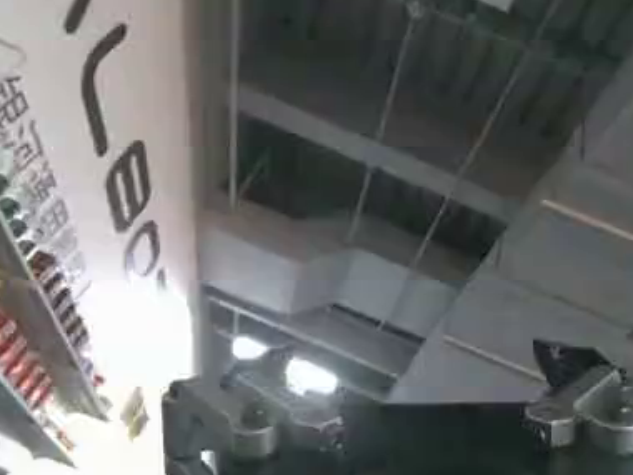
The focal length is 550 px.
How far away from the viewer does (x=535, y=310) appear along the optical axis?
355.0 centimetres

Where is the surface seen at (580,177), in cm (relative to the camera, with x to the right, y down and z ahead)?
(122.4, -27.7, 241.3)

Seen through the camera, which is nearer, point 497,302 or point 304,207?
point 497,302

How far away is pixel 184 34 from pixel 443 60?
1.768 meters

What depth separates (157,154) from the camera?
3.915 meters

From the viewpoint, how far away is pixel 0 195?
6.395 ft

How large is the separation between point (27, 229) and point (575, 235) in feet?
8.181

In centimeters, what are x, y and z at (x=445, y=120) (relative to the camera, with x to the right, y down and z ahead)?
(99.0, -89.1, 411.1)

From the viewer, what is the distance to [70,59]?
2.586m

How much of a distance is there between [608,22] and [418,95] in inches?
59.50

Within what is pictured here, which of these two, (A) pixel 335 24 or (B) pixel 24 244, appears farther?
(A) pixel 335 24

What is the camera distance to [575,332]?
3549mm

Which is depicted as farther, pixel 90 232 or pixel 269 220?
pixel 269 220

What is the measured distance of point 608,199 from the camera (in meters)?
2.452

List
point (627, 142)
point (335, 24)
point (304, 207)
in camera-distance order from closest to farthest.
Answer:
point (627, 142) < point (335, 24) < point (304, 207)

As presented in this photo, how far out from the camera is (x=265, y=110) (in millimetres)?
4221

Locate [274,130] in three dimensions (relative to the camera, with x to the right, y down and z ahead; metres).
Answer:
(-0.368, -0.968, 5.090)

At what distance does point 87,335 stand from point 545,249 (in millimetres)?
2609

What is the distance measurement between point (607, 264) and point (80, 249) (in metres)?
3.074

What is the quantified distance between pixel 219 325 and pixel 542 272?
5324mm

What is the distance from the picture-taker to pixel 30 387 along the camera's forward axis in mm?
2773

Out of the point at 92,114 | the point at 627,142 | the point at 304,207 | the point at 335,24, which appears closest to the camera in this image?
the point at 627,142

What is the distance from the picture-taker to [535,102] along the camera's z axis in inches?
147.33
